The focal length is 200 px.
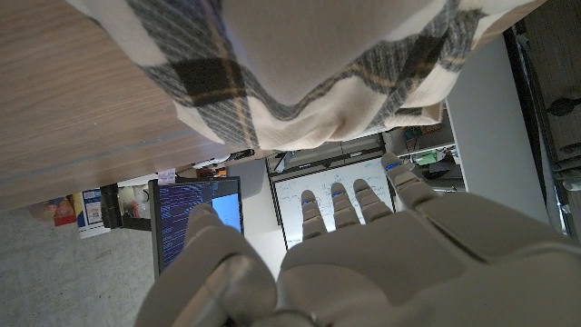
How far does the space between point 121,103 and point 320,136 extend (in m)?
0.217

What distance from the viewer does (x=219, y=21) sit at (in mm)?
93

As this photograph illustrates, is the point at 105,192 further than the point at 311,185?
No

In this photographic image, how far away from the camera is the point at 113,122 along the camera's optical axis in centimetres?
25.0

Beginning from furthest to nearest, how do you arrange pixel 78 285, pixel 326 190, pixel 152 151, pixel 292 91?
pixel 326 190 > pixel 78 285 > pixel 152 151 > pixel 292 91

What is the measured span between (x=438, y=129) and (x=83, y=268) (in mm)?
2605

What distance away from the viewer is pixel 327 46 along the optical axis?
7.1 centimetres

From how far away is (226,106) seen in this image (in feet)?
0.516

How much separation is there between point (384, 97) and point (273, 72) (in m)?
0.097

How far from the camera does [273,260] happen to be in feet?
7.502

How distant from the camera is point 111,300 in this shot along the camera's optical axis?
3.730 feet

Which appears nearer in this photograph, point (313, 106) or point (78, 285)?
point (313, 106)

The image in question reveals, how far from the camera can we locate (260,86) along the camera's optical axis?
0.120 meters

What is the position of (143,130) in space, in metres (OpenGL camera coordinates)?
(-0.217, 0.058, -0.296)

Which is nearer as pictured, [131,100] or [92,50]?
[92,50]

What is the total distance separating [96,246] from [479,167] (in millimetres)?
2258

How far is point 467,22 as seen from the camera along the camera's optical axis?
0.125m

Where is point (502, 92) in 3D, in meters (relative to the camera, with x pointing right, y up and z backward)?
(1.265, 0.448, -1.207)

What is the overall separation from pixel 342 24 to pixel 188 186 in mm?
843

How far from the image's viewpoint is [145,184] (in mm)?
1285

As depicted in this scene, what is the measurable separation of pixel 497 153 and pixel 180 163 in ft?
5.529

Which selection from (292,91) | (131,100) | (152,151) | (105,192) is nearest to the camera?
(292,91)

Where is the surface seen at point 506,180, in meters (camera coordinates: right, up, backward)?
(1.291, -0.037, -1.210)
